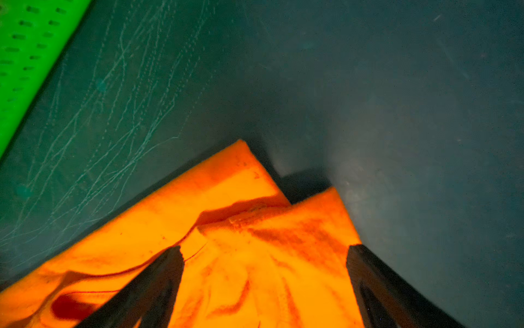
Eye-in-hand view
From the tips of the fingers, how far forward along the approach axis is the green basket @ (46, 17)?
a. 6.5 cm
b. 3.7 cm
a. 6.5 cm
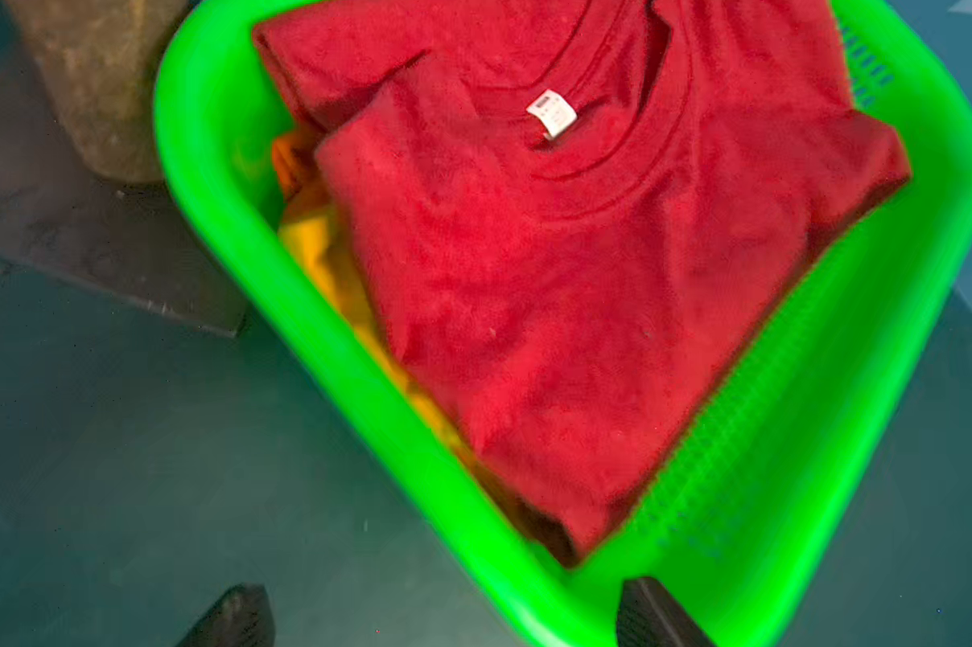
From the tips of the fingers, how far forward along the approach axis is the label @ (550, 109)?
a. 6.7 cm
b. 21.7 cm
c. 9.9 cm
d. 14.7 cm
b. 21.7 cm
